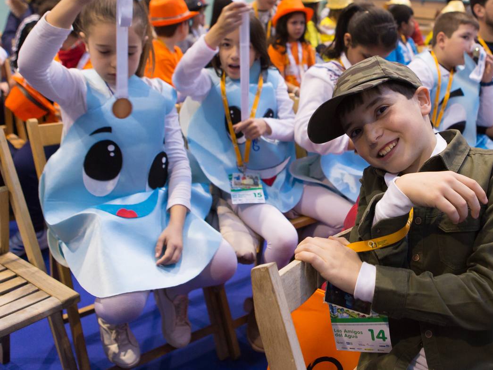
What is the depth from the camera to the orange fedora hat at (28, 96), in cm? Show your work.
Opposite edges: (11, 78), (59, 118)
Physical size across the line of sight ~ 31.5 cm
Size in pixels = sqrt((59 - 11)**2 + (118 - 78)**2) = 62 px
Focal length ~ 510 px
Depth = focal length * physical size / size in pixels = 510 * 31.5 / 62 = 259.1 cm
